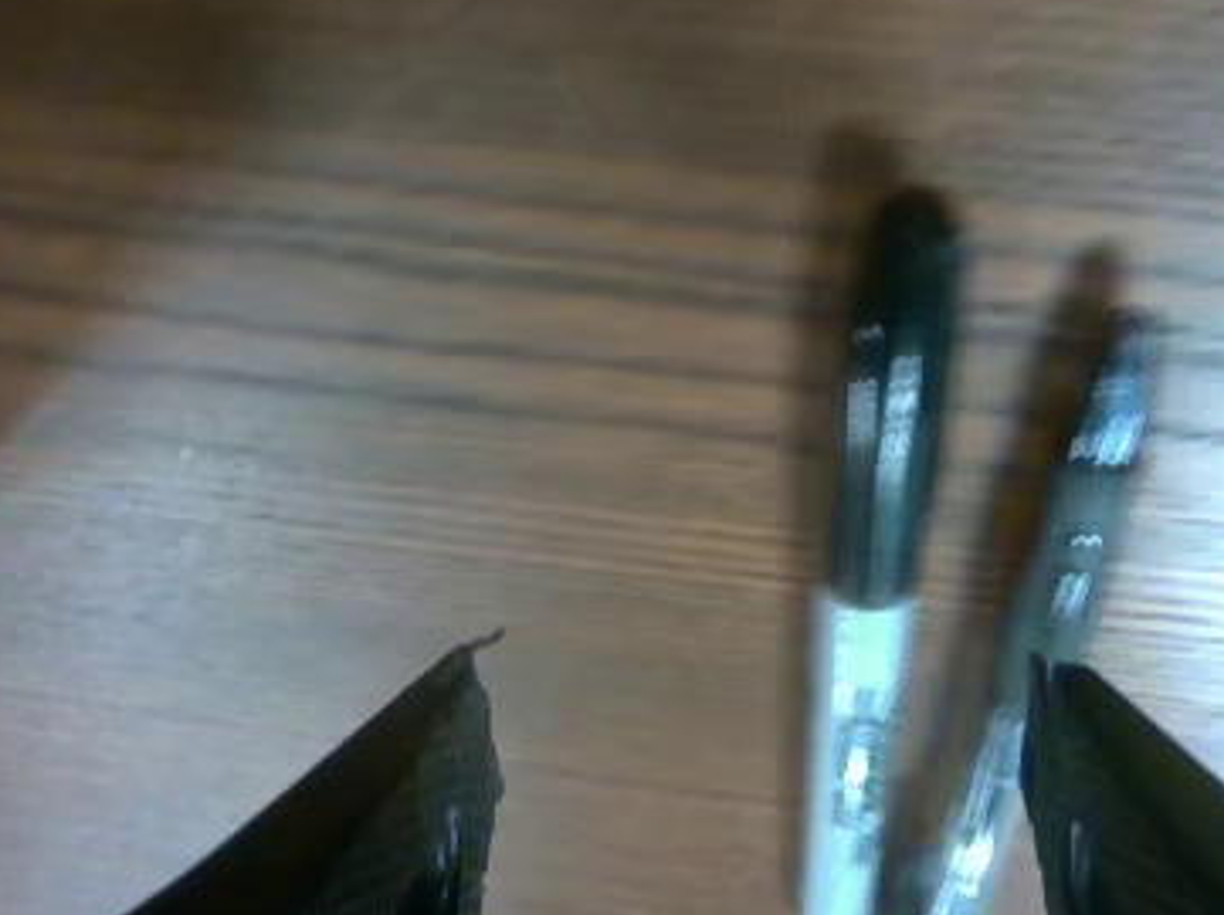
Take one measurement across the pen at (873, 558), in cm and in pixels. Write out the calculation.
Physical size ≈ 1.0 cm
Edges: (832, 553), (916, 564)
Apparent size = √((916 - 832)² + (564 - 553)²) = 85 px
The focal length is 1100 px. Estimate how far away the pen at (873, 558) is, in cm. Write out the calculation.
Depth = focal length · physical size / apparent size = 1100 · 1.0 / 85 = 12.9 cm
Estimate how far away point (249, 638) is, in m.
0.17
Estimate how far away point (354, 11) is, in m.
0.12
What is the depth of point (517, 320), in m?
0.14
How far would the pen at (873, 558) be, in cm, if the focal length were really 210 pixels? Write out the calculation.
Depth = focal length · physical size / apparent size = 210 · 1.0 / 85 = 2.5 cm
